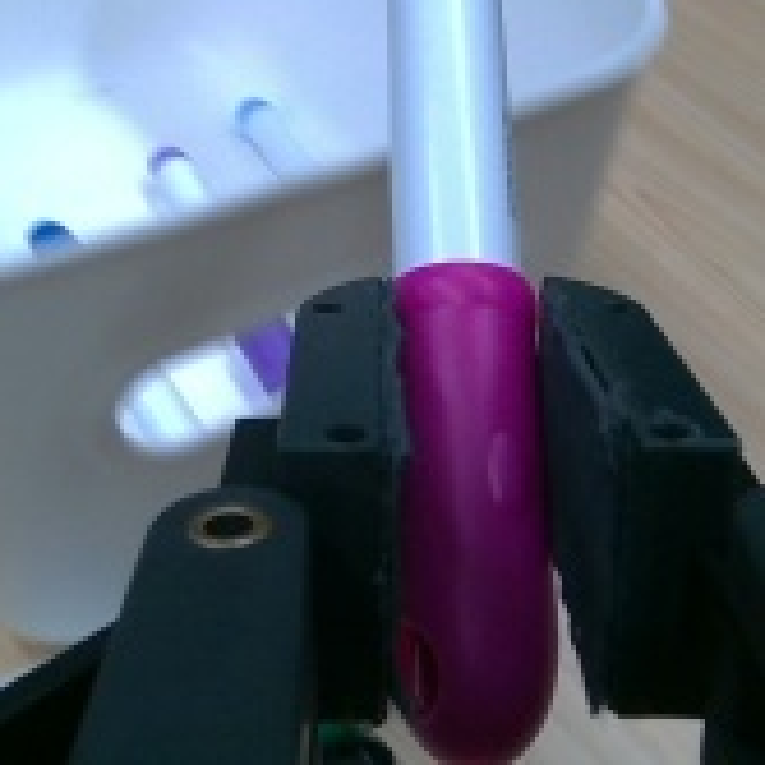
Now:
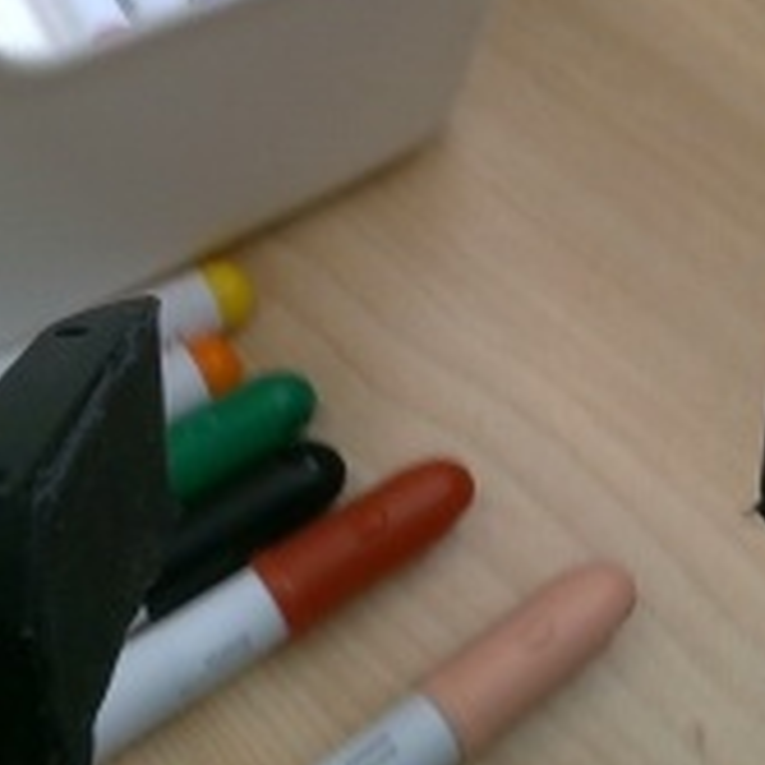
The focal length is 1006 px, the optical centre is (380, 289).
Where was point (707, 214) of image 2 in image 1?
hidden
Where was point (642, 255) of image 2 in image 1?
hidden
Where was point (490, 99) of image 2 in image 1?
hidden
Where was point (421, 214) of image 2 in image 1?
hidden
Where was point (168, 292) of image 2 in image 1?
hidden
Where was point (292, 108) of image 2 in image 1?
hidden
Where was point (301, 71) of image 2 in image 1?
hidden
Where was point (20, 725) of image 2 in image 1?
on the gripper
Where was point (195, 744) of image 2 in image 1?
out of view
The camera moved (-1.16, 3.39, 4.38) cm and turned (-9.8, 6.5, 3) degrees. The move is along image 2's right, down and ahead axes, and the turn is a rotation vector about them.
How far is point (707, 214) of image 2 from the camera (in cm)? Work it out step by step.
Same point in image 1: hidden, so can't triangulate
Depth ≈ 26.4 cm
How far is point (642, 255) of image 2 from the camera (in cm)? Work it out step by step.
Same point in image 1: hidden, so can't triangulate
Depth ≈ 25.4 cm
